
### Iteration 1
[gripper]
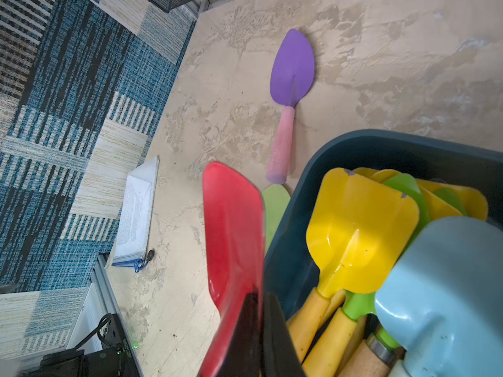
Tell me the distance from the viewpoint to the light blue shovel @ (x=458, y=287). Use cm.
11.3cm
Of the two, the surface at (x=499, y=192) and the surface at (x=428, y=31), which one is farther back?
the surface at (x=428, y=31)
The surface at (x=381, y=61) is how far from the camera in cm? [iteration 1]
23.4cm

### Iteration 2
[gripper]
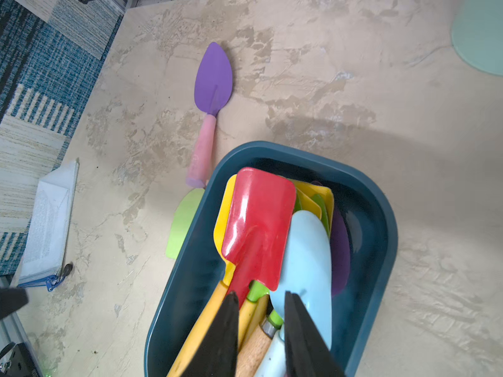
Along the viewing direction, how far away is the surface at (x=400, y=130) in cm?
20.5cm
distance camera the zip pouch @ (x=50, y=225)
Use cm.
49.0cm
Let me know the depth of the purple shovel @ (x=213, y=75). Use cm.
33.1cm
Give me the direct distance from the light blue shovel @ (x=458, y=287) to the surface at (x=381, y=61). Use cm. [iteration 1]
22.3cm
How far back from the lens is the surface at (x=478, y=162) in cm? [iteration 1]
12.2cm
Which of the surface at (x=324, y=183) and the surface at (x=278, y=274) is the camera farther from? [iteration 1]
the surface at (x=278, y=274)
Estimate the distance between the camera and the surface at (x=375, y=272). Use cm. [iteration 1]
15.5cm
